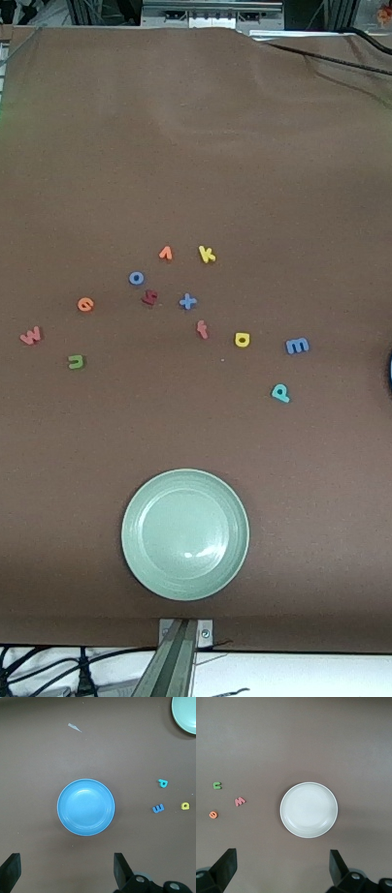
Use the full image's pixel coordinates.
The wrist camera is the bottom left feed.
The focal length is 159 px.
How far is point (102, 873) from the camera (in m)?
0.583
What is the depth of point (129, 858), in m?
0.576
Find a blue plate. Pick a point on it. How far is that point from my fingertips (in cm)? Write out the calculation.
Where the fingertips would meet: at (67, 856), depth ≈ 16.4 cm
Blue plate: at (85, 807), depth ≈ 55.9 cm
Forward = object depth - fingertip depth = 55.9 - 16.4 = 39.5 cm
Right of the fingertips ≈ 4.0 cm
Down from the fingertips ≈ -2.3 cm
Straight-line distance = √(forward² + right² + down²) = √(39.5² + 4.0² + (-2.3)²) = 39.8 cm
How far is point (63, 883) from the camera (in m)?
0.591
